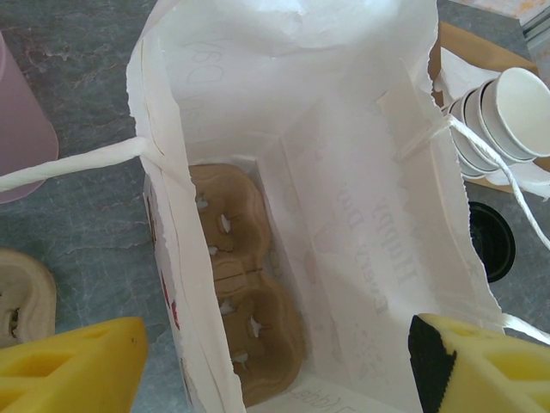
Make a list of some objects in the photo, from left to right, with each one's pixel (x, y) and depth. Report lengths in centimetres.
1. pink plastic container: [27, 138]; 25.1 cm
2. brown cardboard cup holder: [262, 323]; 32.0 cm
3. white napkin: [457, 77]; 51.7 cm
4. white paper cup: [472, 155]; 32.8 cm
5. white paper cup: [473, 116]; 31.4 cm
6. brown cardboard box: [478, 52]; 53.8 cm
7. black plastic lid: [492, 238]; 37.9 cm
8. white paper cup: [516, 107]; 30.1 cm

